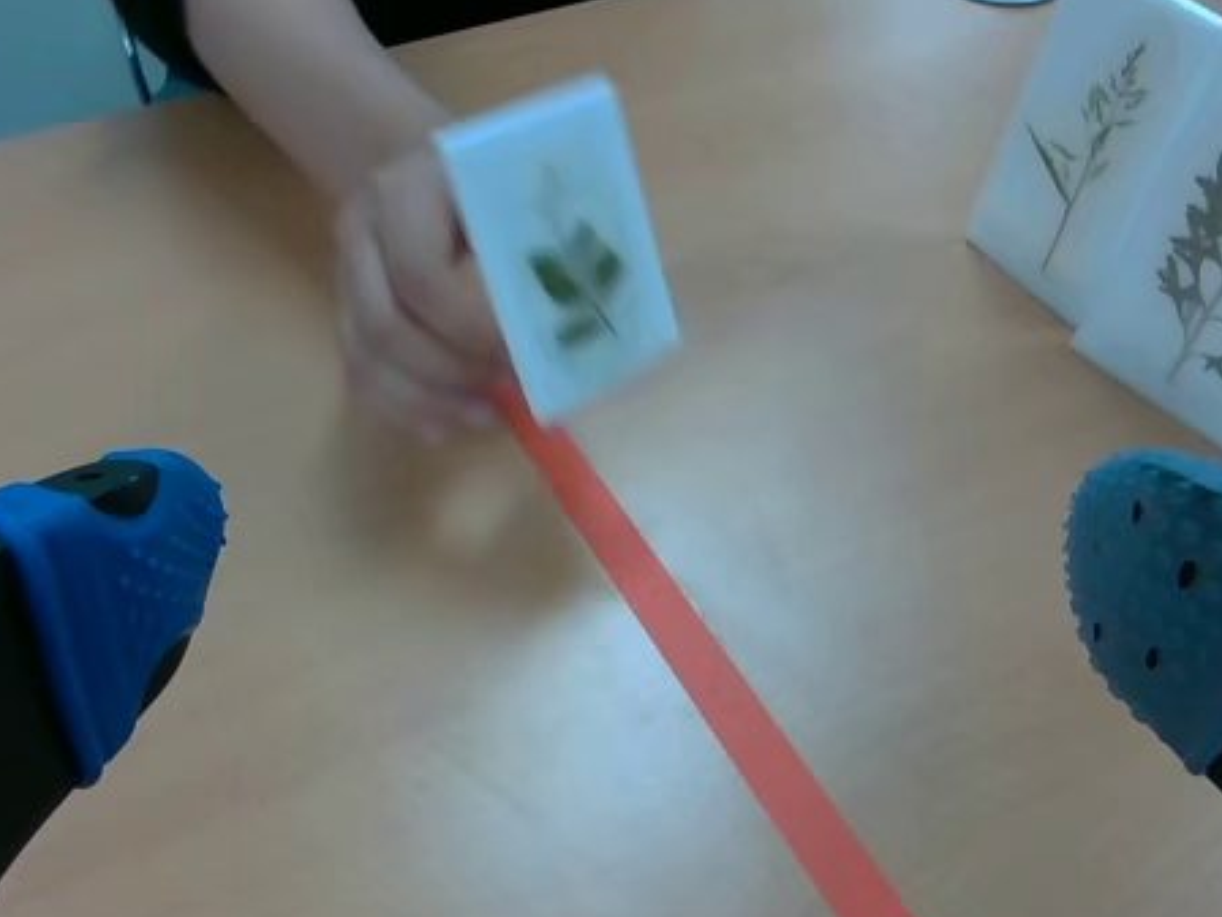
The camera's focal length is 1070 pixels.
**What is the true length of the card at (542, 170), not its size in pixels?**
9.5 centimeters

